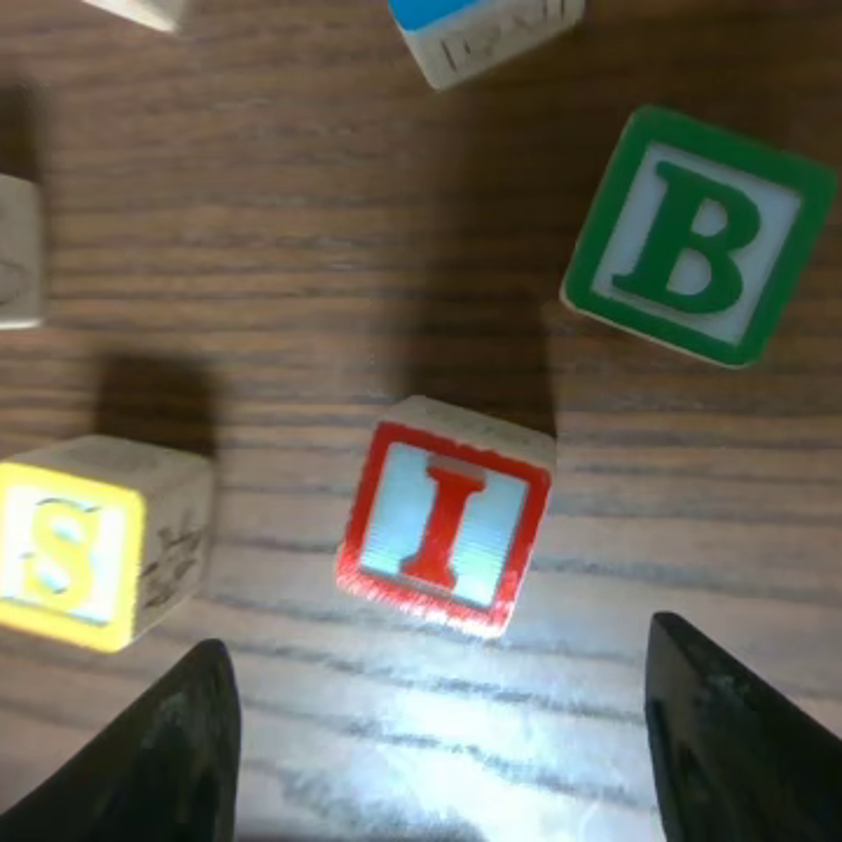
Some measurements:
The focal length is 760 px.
### Suppose the camera faces due south. Is the yellow cube at column 94, row 501 on the east or west side of the block at column 714, row 206?
East

### If you crop this photo a little at a time from the top edge, which of the block at column 714, row 206 or the yellow cube at column 94, row 501 gets cut off first?
The block

### From the camera's view, to catch the block at column 714, row 206 before it topples sideways into the yellow cube at column 94, row 501, put the support on its left or right side?
Left

